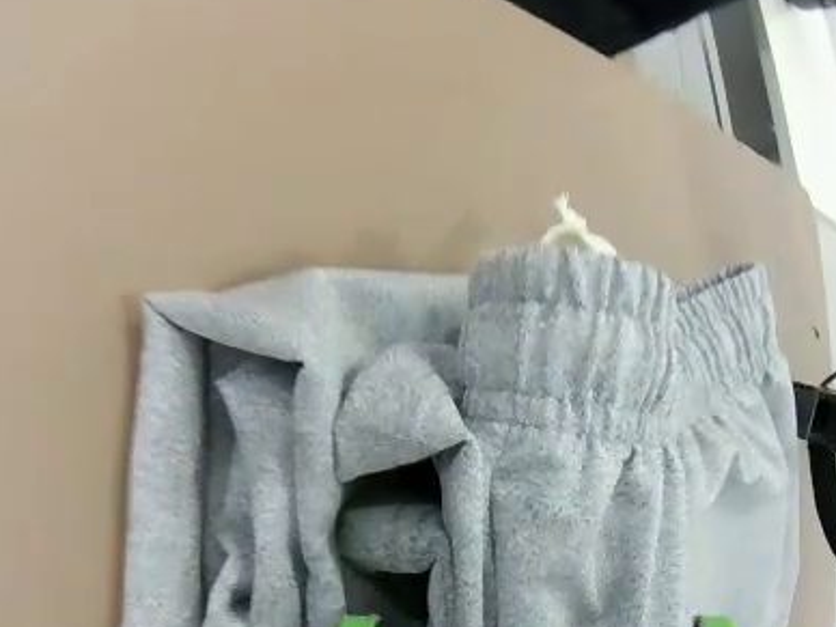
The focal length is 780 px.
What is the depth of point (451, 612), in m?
0.151
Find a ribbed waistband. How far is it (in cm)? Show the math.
Pixel: (584, 339)
Edges: (612, 433), (628, 264)
Size in pixels = sqrt((628 - 612)**2 + (433 - 264)**2) = 170 px
Real size ~ 3.5 cm
Distance = focal length * real size / size in pixels = 780 * 3.5 / 170 = 16.1 cm
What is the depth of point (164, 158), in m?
0.167
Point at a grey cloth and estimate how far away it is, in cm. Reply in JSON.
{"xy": [546, 440], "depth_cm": 15.1}
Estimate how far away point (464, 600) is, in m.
0.147
